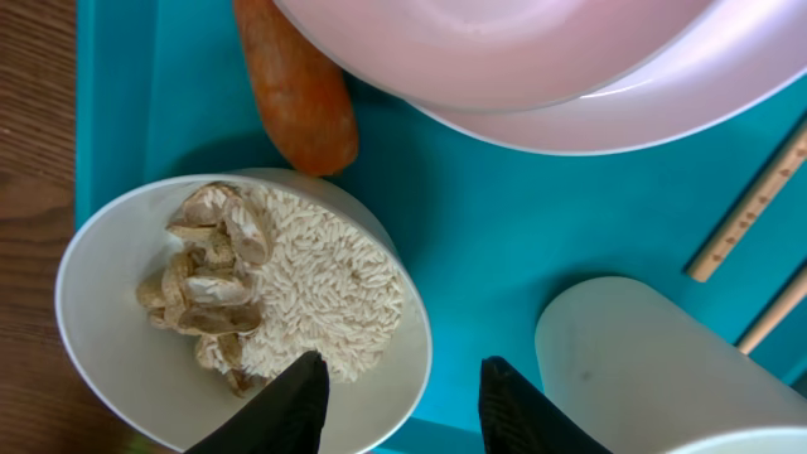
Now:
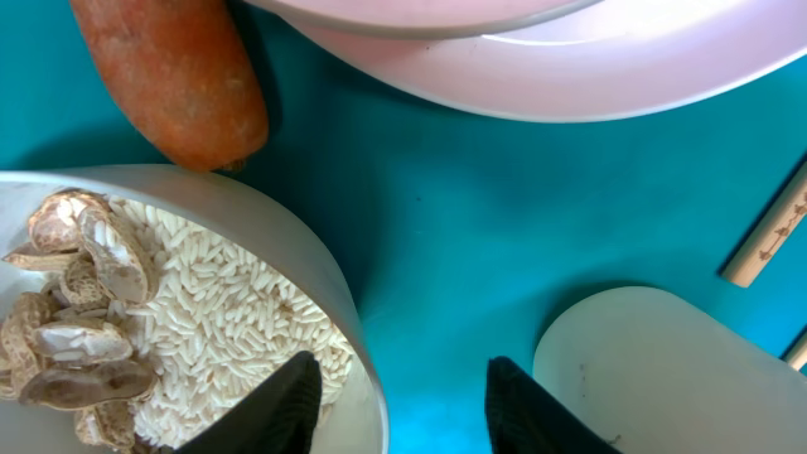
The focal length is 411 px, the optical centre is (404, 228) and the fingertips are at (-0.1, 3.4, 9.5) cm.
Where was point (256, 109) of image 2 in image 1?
[354, 136]
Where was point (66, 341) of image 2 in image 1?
[203, 289]
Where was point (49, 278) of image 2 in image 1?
[185, 244]
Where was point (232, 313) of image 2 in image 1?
[319, 276]
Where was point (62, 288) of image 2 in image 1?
[208, 250]
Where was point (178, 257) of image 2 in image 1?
[285, 234]
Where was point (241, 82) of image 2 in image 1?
[348, 120]
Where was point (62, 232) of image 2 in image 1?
[203, 212]
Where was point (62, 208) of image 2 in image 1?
[207, 196]
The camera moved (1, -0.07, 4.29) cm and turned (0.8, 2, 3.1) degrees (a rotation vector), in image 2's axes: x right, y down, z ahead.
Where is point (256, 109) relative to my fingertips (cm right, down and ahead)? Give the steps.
In image 1: (354, 136)
Lens distortion: small
With the camera's turn undone = (354, 136) rotated by (-0.8, -2, -3.1) degrees = (335, 145)
Parallax in x = 335 - 256 = 79 px
Pixels from centre = 335 - 404 = -69 px
Depth = (focal length · move right - pixels from centre · move ahead) / parallax = (411 · 1 - (-69) · 4.29) / 79 = (411 - (-296.01)) / 79 = 707.01 / 79 = 8.9 cm
Right of the camera = (x - centre x) · depth / focal length = (256 - 404) · 8.9 / 411 = -3.2 cm
Down from the camera = (y - centre y) · depth / focal length = (109 - 228) · 8.9 / 411 = -2.6 cm
Offset = (right, down, depth) - fingertips = (-3.2, -2.6, 8.9) - (-0.1, 3.4, 9.5) = (-3.1, -6.0, -0.6) cm
Between the fingers? no
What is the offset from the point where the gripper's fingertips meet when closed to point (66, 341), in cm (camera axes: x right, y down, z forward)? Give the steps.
In image 1: (203, 289)
Lens distortion: small
With the camera's turn undone = (203, 289) rotated by (-0.8, -2, -3.1) degrees = (188, 307)
Parallax in x = 188 - 66 = 122 px
Pixels from centre = 188 - 404 = -216 px
Depth = (focal length · move right - pixels from centre · move ahead) / parallax = (411 · 1 - (-216) · 4.29) / 122 = (411 - (-926.64)) / 122 = 1337.64 / 122 = 11.0 cm
Right of the camera ≈ -9.2 cm
Down from the camera ≈ 3.1 cm
Offset = (right, down, depth) - fingertips = (-9.2, 3.1, 11.0) - (-0.1, 3.4, 9.5) = (-9.1, -0.3, 1.5) cm
Between the fingers? no
